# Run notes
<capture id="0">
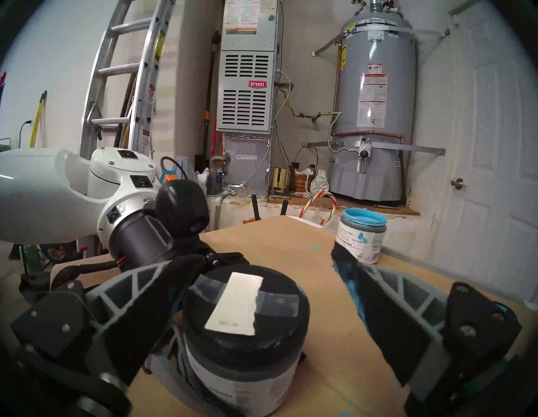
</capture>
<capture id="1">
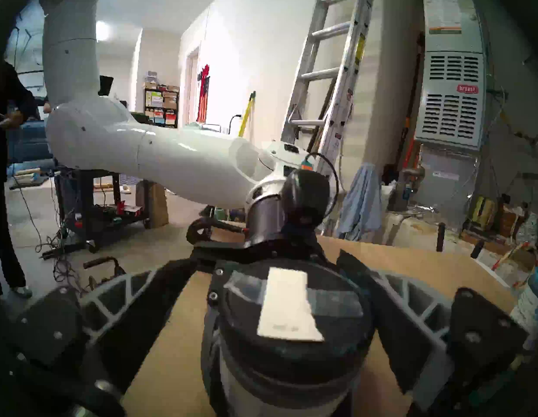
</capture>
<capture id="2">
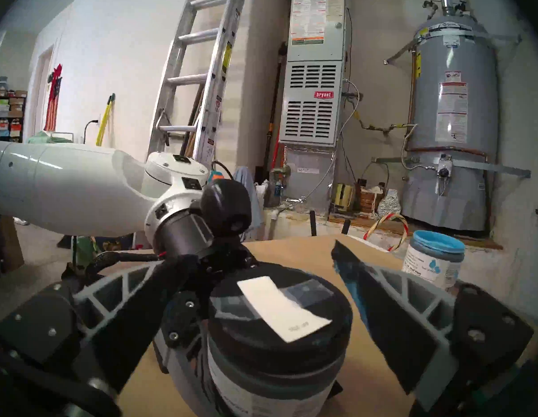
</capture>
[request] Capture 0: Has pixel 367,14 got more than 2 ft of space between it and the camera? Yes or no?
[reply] Yes.
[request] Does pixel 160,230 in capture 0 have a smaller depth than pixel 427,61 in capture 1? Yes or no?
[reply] Yes.
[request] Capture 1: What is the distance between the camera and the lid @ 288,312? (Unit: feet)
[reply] 0.3 ft.
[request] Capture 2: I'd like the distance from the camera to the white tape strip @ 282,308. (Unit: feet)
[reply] 0.3 ft.
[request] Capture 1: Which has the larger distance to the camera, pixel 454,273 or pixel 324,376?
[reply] Pixel 454,273.
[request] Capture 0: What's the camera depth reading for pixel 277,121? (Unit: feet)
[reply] 6.3 ft.
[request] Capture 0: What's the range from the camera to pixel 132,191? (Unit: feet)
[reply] 0.6 ft.
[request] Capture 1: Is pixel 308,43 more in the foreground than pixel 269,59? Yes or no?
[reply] Yes.
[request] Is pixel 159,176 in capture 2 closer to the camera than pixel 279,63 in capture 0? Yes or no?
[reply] Yes.
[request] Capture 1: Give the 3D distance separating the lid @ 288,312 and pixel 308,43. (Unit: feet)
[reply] 5.5 ft.
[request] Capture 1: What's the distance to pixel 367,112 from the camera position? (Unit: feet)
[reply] 4.1 ft.
